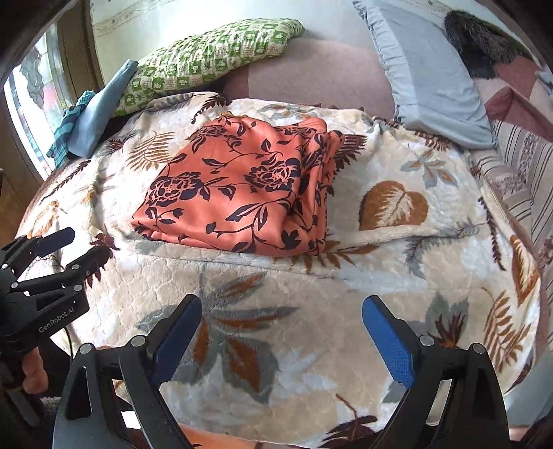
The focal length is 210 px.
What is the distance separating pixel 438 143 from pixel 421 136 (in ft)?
0.192

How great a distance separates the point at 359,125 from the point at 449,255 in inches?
14.36

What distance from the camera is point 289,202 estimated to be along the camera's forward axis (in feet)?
0.649

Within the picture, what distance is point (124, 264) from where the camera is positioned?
208mm

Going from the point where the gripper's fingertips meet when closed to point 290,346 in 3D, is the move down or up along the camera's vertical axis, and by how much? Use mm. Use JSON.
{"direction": "down", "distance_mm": 68}

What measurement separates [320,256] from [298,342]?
10.0 centimetres

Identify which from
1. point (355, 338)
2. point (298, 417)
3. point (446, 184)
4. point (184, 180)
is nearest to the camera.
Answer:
point (298, 417)

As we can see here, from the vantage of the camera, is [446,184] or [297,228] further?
[446,184]

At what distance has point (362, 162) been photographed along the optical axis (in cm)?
35.8

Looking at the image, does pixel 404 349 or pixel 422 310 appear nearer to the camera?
pixel 404 349

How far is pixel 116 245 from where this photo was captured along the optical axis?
21.9 cm

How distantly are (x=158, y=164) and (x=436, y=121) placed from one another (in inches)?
24.81

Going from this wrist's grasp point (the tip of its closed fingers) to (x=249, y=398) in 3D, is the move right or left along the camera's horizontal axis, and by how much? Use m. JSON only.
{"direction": "left", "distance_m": 0.030}

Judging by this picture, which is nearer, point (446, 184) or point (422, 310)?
point (422, 310)

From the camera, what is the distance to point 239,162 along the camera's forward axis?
266 mm

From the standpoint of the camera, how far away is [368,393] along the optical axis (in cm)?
16.0

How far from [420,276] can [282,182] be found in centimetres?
20.9

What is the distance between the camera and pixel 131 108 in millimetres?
439

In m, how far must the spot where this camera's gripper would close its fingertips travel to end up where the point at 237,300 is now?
0.092

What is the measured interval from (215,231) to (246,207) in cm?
3.7

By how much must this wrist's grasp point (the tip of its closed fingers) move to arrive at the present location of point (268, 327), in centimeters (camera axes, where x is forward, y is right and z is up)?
(6.3, -1.3, -5.1)

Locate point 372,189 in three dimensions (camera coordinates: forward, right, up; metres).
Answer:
(0.324, 0.153, 0.077)

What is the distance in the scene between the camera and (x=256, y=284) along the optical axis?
21.6 cm

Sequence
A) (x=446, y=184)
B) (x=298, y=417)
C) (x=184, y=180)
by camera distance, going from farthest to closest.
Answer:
(x=446, y=184), (x=184, y=180), (x=298, y=417)

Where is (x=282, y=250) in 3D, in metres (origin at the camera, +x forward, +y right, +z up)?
(0.186, 0.002, -0.013)

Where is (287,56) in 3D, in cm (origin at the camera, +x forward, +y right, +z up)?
(44.5, 2.0, 50.9)

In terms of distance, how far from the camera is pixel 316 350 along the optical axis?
182mm
